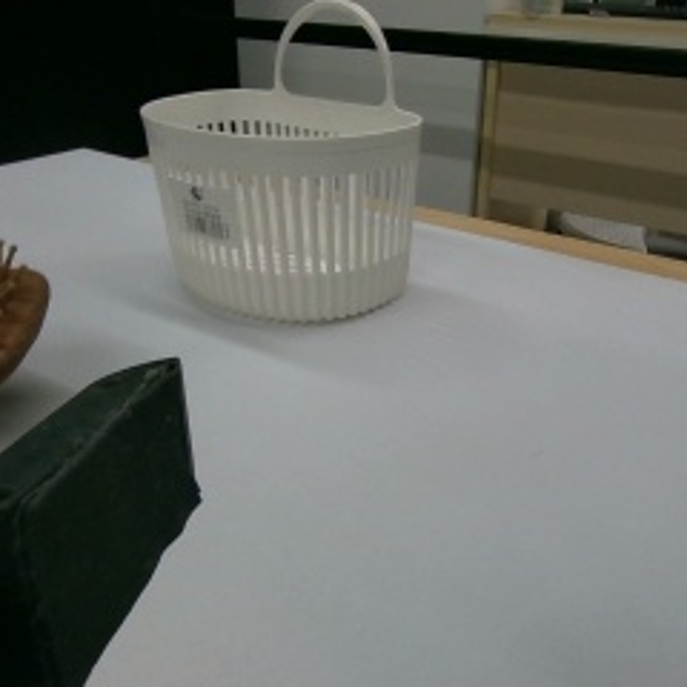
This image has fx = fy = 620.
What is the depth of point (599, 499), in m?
0.229
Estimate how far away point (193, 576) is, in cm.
19.3
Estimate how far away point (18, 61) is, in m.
1.335
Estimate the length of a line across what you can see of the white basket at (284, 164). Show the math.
Real size: about 13.7 cm
Opposite edges: (162, 196), (416, 140)
Size in the image = sqrt((416 - 162)^2 + (196 - 140)^2) = 260 px
